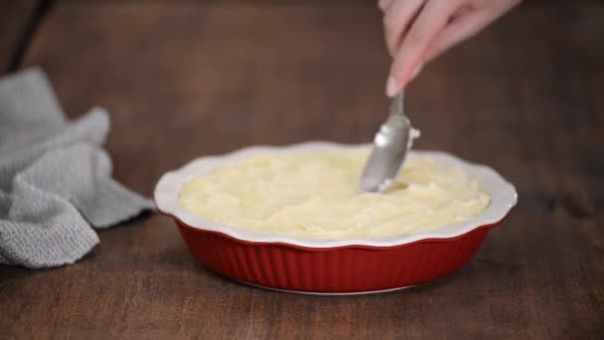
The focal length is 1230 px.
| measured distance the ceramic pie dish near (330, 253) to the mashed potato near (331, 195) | 10.7 cm |
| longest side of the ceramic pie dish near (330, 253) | 23.5 cm |
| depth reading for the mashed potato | 96.7 cm |
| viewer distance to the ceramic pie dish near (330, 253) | 86.8 cm |
